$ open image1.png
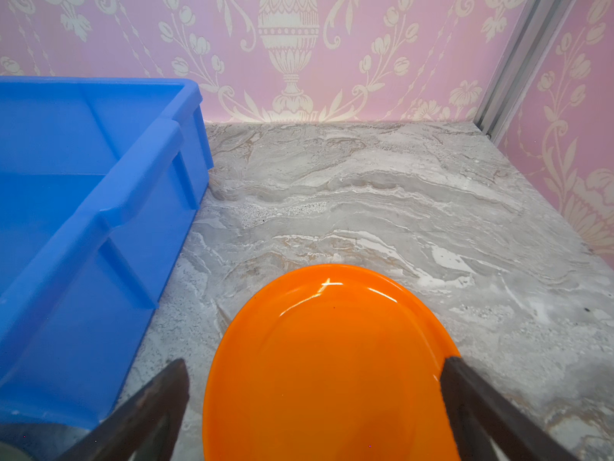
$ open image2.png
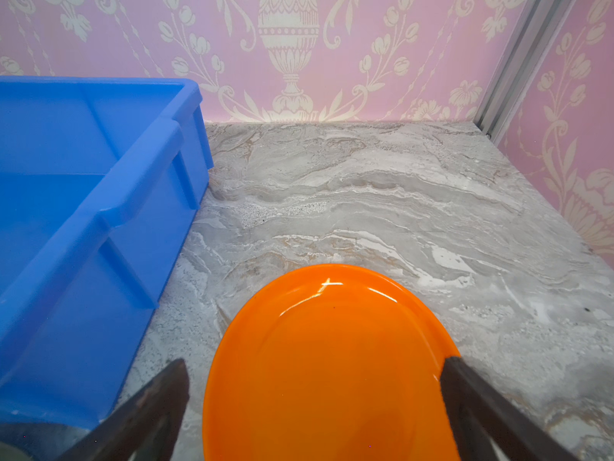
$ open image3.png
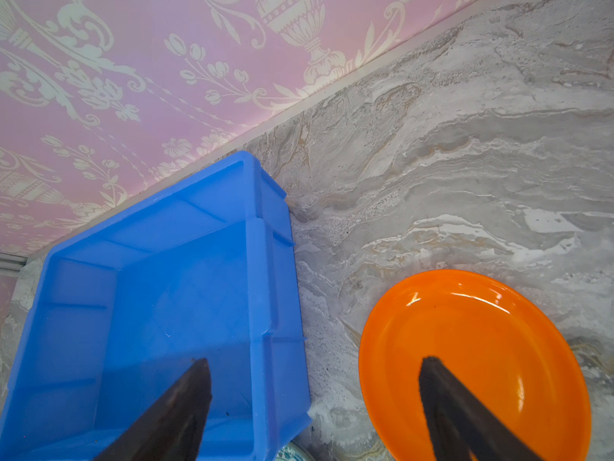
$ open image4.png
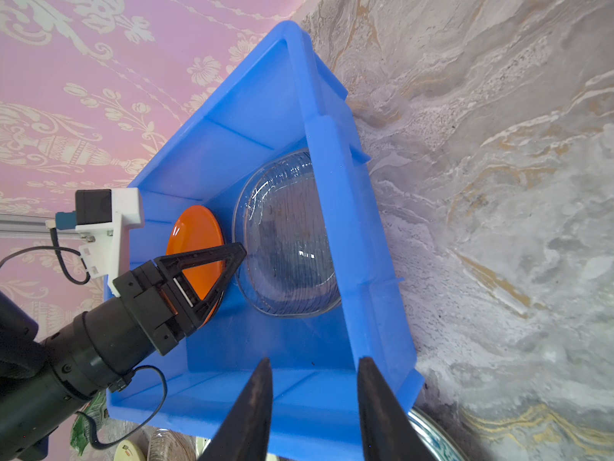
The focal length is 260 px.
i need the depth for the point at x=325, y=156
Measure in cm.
14 centimetres

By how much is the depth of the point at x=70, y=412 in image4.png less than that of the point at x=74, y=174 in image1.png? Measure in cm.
10 centimetres

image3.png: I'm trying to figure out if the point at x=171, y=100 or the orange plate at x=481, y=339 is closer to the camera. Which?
The orange plate at x=481, y=339

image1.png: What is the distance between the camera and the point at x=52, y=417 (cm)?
11 centimetres

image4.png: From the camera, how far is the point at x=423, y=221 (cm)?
20 centimetres

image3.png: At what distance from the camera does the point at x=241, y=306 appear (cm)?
32 centimetres

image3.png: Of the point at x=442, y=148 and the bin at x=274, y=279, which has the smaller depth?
The bin at x=274, y=279

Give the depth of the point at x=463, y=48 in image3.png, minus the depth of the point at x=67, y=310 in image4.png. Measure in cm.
-36 centimetres

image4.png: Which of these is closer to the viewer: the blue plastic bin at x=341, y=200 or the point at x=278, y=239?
The blue plastic bin at x=341, y=200

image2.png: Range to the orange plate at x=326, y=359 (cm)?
17 centimetres

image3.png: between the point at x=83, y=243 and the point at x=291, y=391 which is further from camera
The point at x=83, y=243

